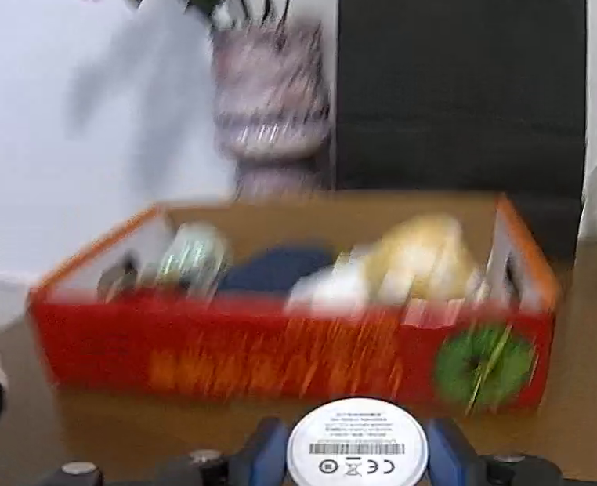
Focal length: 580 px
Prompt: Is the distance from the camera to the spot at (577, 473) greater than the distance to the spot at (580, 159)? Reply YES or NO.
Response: NO

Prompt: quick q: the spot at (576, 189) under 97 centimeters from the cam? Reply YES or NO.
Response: YES

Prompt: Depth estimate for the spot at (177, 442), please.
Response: 31.1 centimeters

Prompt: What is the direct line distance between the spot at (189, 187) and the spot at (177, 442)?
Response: 54.5 centimeters

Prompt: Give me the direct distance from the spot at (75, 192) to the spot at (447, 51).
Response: 63.4 centimeters

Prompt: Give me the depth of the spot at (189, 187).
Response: 81.5 centimeters

